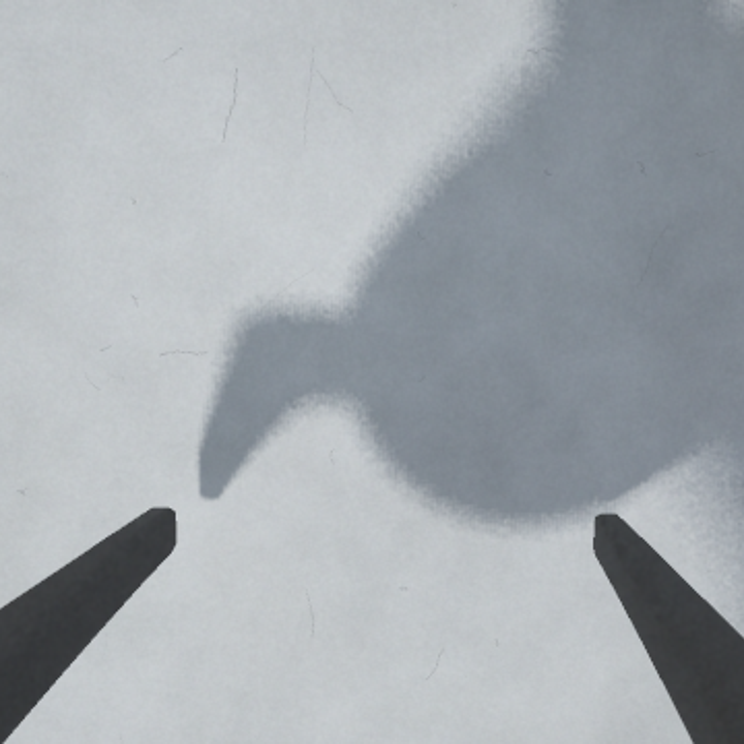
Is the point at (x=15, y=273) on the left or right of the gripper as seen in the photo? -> left
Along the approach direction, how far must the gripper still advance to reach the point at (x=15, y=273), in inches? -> 0.7
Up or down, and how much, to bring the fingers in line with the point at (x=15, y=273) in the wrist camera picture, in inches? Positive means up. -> 2.1
